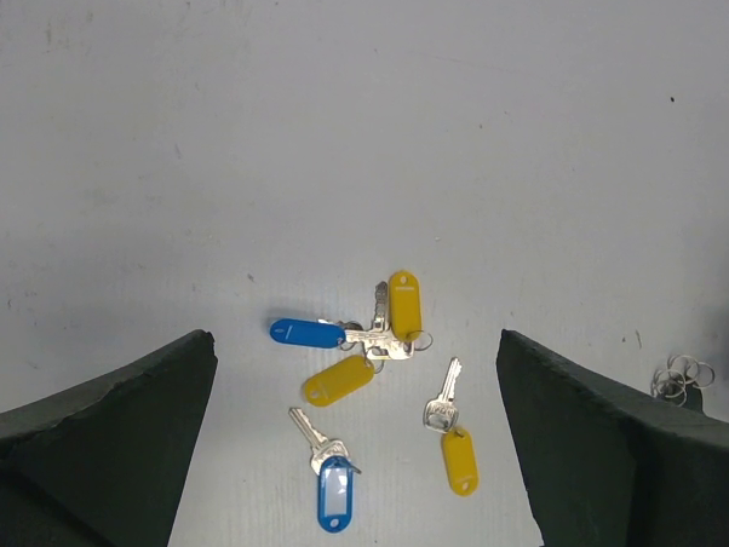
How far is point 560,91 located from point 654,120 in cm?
10.4

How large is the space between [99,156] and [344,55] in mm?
176

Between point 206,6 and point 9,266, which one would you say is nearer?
point 9,266

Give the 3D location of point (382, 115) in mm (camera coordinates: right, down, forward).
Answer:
(12, -113, 341)

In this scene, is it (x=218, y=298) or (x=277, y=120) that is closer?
(x=218, y=298)

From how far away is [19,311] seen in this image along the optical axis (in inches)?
10.12

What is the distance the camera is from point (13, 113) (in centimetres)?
26.6

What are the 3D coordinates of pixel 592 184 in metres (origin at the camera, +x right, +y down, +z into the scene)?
(0.190, -0.074, 0.397)

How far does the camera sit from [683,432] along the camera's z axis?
0.071 m

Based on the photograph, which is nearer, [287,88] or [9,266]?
[9,266]

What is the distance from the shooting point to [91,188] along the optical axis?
27.5cm

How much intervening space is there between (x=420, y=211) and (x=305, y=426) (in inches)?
6.61

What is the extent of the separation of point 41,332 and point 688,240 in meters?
0.504

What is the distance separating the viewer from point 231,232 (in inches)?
11.76

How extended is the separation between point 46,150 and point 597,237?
398mm

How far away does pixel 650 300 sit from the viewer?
1.333 ft

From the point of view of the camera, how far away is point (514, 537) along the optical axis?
343 mm

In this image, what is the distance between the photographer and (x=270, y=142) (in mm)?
313

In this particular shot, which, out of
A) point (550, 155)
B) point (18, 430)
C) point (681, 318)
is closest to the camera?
point (18, 430)

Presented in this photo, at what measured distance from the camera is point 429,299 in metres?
0.338

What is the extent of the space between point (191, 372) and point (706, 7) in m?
0.578

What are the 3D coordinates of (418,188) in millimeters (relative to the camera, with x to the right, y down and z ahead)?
(39, -61, 344)

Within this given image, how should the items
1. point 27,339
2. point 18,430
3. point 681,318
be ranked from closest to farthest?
point 18,430
point 27,339
point 681,318
